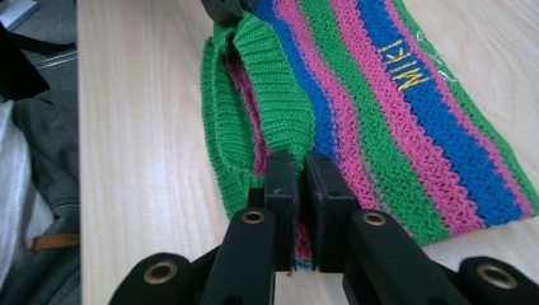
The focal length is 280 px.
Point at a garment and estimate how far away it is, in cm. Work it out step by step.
Pixel: (324, 81)
Endpoints: (205, 122), (487, 122)
Apparent size = 487 - 205 = 282 px
Actual size: about 11.8 cm
Depth = focal length * actual size / apparent size = 280 * 11.8 / 282 = 11.7 cm
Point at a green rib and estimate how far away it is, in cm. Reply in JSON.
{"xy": [412, 206], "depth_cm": 9.3}
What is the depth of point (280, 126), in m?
0.101
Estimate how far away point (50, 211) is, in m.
0.256
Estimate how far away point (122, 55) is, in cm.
19.8
